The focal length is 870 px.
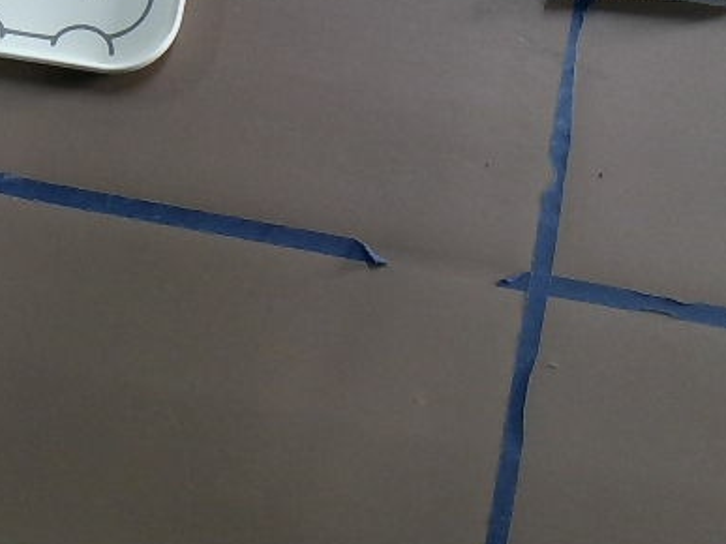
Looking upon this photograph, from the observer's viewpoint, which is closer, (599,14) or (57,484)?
(57,484)

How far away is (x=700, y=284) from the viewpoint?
1.389 feet

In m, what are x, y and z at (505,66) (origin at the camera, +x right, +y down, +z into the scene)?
(0.070, -0.102, 0.429)

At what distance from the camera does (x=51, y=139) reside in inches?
16.28

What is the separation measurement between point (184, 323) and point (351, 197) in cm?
10.0

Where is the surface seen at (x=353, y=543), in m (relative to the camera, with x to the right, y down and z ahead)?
(-0.005, 0.124, 0.404)

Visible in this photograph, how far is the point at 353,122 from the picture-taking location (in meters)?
0.422

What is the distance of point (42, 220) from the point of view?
1.344 feet

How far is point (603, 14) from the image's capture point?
0.434 meters

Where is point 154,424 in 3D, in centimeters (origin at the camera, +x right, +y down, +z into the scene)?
(-9.7, 7.1, 40.4)

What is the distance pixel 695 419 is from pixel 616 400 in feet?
0.123

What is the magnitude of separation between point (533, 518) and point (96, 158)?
0.878ft

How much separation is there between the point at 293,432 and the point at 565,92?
0.211 m

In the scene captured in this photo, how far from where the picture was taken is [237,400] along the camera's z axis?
0.407 m

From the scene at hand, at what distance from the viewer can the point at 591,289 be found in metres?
0.420

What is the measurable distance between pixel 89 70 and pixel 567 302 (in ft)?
0.837

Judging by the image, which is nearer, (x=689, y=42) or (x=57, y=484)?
(x=57, y=484)

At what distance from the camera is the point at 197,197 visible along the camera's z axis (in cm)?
41.5

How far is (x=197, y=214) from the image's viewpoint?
0.414 meters

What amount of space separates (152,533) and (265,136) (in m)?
0.194
